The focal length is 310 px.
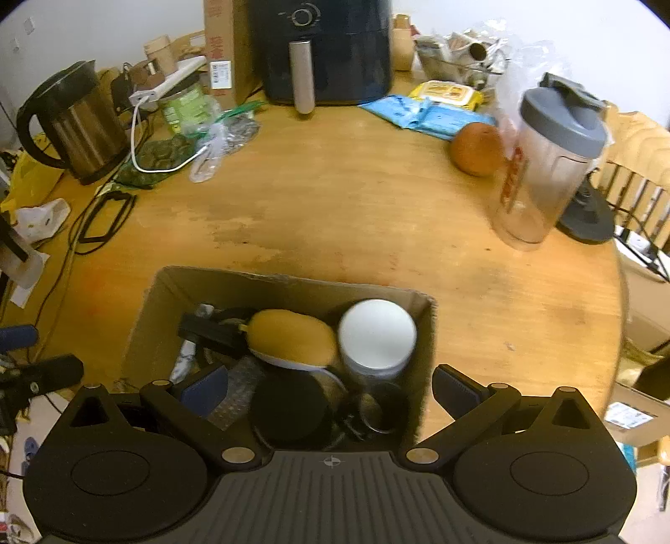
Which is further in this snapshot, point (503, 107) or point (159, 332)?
point (503, 107)

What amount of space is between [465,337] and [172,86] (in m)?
0.587

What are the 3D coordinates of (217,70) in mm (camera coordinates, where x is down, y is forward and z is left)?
(-408, 448, 213)

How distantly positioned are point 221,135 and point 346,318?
0.412 m

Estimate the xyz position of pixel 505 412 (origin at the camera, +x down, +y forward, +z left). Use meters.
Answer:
(0.034, 0.072, -0.048)

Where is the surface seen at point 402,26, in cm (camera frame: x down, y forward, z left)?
(-64.8, 54.9, -17.2)

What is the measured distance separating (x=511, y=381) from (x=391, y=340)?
0.140 meters

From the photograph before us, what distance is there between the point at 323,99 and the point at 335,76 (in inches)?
2.13

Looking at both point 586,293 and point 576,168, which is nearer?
point 576,168

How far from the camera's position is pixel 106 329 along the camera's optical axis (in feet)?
1.024

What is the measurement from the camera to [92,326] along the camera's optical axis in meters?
0.316

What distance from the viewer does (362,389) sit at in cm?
20.3

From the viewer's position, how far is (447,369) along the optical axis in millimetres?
120

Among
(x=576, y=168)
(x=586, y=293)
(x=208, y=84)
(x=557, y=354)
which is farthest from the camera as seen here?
(x=208, y=84)

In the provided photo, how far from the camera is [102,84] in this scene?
0.755 metres

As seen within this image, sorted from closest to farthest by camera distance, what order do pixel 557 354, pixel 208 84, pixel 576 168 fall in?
pixel 576 168, pixel 557 354, pixel 208 84

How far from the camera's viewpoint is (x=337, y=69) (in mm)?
445

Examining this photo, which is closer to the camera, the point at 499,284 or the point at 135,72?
the point at 499,284

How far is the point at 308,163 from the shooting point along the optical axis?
42.6cm

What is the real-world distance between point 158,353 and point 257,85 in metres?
0.629

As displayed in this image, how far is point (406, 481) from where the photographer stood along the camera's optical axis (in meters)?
0.050

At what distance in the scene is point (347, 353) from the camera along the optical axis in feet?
0.687

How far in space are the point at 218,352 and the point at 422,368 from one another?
6.80 inches
